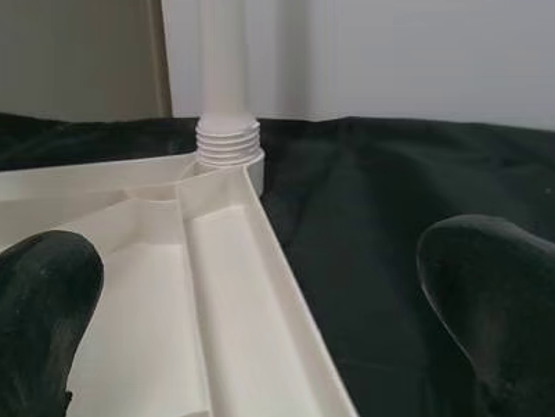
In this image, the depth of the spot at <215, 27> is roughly 36.3cm.
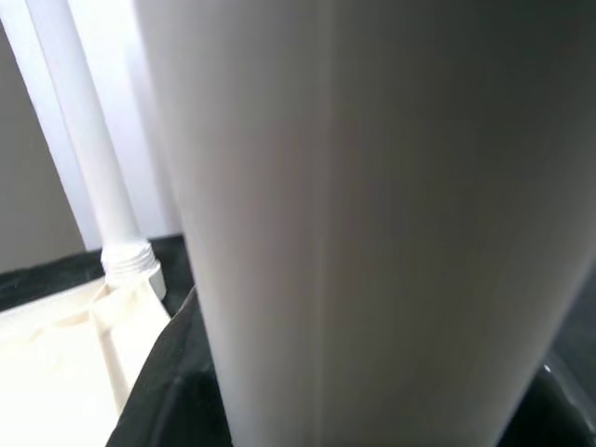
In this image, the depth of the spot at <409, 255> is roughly 4.5cm.
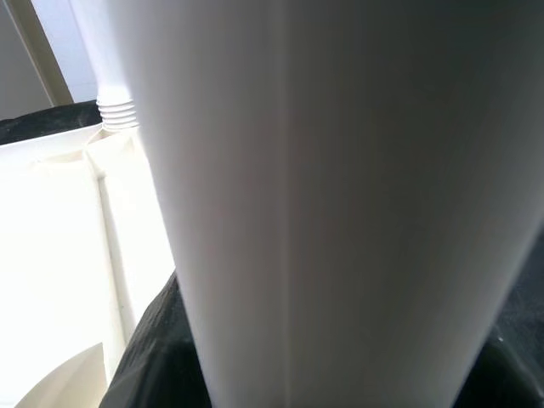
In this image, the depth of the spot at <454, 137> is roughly 4.2cm.
